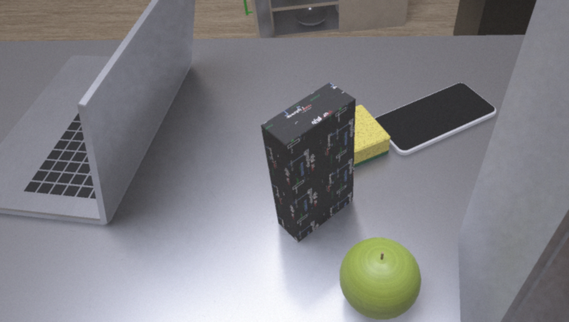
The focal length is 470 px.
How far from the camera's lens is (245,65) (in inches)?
29.97

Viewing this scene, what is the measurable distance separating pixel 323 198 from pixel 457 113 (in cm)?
25.2

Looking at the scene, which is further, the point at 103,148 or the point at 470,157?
the point at 470,157

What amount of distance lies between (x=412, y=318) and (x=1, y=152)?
0.584 m

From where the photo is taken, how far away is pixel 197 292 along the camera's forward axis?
1.632 feet

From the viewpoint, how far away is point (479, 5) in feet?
5.496

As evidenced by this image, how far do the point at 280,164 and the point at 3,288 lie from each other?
0.352 m

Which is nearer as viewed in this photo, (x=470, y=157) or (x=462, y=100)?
(x=470, y=157)

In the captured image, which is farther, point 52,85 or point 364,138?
point 52,85

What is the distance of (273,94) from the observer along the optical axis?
27.74 inches

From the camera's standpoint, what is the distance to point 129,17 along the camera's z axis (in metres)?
2.501

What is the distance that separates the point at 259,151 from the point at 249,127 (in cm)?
5.1

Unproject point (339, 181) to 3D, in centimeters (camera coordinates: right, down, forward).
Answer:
(6.0, 2.2, 51.0)

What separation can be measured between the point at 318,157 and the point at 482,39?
17.72 inches

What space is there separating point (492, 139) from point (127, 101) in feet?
1.216

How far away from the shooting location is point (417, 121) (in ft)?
2.056

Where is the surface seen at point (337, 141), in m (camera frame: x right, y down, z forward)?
(0.053, -0.020, 0.462)

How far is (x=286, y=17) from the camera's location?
2323 mm

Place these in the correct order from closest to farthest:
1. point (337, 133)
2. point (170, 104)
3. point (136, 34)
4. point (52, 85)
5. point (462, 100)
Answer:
point (337, 133) < point (136, 34) < point (462, 100) < point (170, 104) < point (52, 85)

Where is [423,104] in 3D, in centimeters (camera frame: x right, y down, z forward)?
(19.3, -7.8, 64.7)

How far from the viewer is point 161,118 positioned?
67.8 cm

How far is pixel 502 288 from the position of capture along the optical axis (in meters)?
0.316

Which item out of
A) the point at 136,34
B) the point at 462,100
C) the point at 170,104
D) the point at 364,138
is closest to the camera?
the point at 136,34
